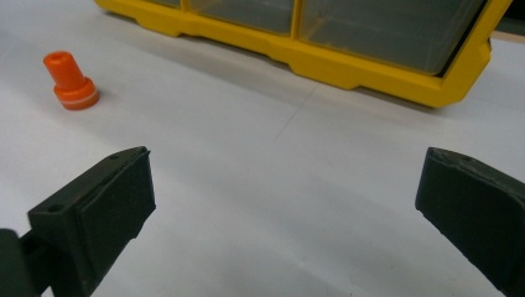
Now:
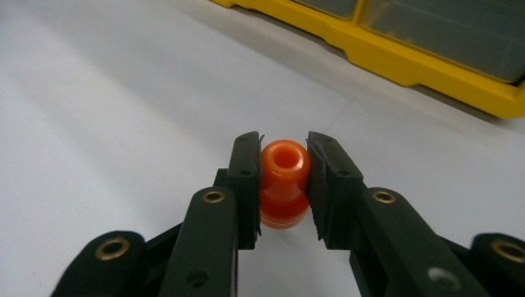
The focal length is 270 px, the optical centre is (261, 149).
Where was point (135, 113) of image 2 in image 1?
[81, 144]
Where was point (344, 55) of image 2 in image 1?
[289, 68]
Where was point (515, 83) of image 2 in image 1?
[440, 74]
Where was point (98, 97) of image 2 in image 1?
[40, 133]
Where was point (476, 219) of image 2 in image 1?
hidden
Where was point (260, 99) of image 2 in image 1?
[210, 116]
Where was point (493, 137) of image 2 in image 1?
[431, 126]
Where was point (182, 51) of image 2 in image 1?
[130, 80]
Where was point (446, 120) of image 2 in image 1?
[388, 115]
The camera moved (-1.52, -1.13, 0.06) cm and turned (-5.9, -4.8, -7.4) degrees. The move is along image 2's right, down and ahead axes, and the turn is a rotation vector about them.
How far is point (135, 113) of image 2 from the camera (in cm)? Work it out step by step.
In image 1: (81, 144)
Lens distortion: small
Corrected for the turn = (81, 144) rotated by (5.9, 4.8, 7.4) degrees = (114, 96)
Parallax in x = 114 − 135 = -21 px
Pixels from centre = 114 − 261 = -147 px
Depth = (focal length × move right − pixels from centre × move ahead) ÷ parallax = (270 × (-1.52) − (-147) × 0.06) ÷ (-21) = (-410.4 − (-8.82)) ÷ (-21) = -401.58 ÷ (-21) = 19.1 cm
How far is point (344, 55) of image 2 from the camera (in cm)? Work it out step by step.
In image 1: (289, 68)
Lens distortion: small
Corrected for the turn = (289, 68) rotated by (5.9, 4.8, 7.4) degrees = (326, 41)
Parallax in x = 326 − 344 = -18 px
Pixels from centre = 326 − 261 = 65 px
Depth = (focal length × move right − pixels from centre × move ahead) ÷ parallax = (270 × (-1.52) − 65 × 0.06) ÷ (-18) = (-410.4 − 3.9) ÷ (-18) = -414.3 ÷ (-18) = 23.0 cm
